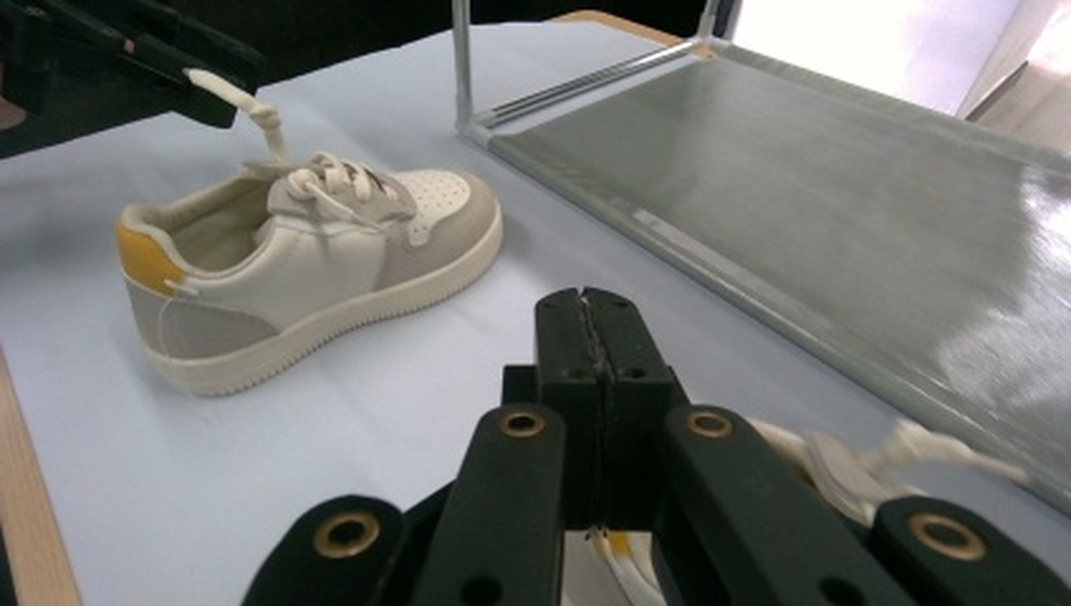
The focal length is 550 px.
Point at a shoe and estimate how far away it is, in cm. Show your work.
Position in the image: (317, 246)
Edge pixels: (250, 384), (338, 159)
Size in pixels = sqrt((338 - 250)^2 + (384 - 159)^2) = 242 px
True size ≈ 9.8 cm
Distance = focal length * true size / size in pixels = 550 * 9.8 / 242 = 22.3 cm
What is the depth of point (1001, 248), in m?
0.282
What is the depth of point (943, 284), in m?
0.264
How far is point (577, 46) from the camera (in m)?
0.480
